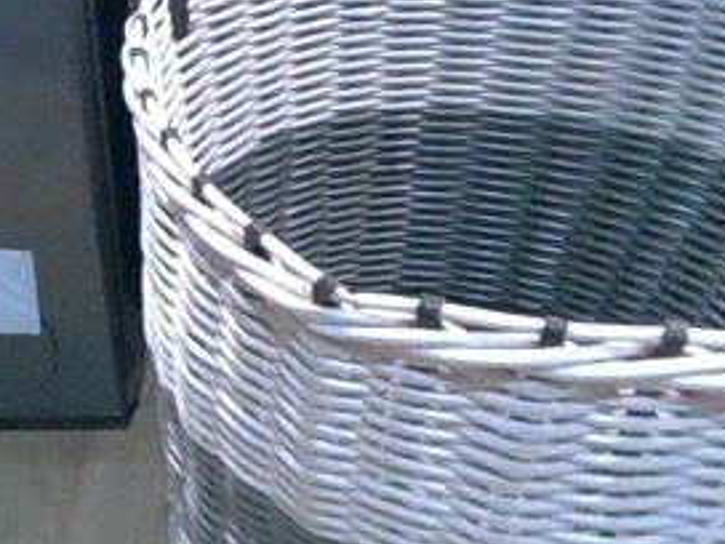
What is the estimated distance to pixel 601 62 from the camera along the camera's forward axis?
614mm

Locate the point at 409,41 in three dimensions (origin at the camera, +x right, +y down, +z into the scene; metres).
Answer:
(0.026, -0.132, 0.609)

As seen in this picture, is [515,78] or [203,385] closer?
[203,385]

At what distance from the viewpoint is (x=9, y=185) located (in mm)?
665

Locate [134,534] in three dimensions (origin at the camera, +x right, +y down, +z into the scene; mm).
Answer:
(-165, 189, 760)

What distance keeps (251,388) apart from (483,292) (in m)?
0.38

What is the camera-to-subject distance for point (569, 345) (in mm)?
307

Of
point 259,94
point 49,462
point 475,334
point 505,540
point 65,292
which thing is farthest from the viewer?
point 49,462

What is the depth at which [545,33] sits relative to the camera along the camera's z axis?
605 mm

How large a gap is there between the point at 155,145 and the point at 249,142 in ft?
0.68

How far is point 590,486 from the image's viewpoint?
1.081ft

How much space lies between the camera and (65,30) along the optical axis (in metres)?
0.61

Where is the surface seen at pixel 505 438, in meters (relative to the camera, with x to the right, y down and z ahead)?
(0.041, 0.049, 0.323)

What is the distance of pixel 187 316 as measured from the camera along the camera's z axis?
36.0 centimetres

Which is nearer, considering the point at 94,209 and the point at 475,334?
the point at 475,334

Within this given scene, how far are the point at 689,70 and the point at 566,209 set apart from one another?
4.35 inches

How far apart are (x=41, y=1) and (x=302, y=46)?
0.16 metres

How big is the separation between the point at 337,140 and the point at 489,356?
1.170ft

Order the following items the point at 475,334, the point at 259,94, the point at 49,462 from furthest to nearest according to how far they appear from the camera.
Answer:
the point at 49,462
the point at 259,94
the point at 475,334

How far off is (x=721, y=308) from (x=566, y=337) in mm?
361

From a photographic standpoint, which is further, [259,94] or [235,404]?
[259,94]

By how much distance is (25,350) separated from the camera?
718 millimetres

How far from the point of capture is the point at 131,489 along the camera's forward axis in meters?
0.79
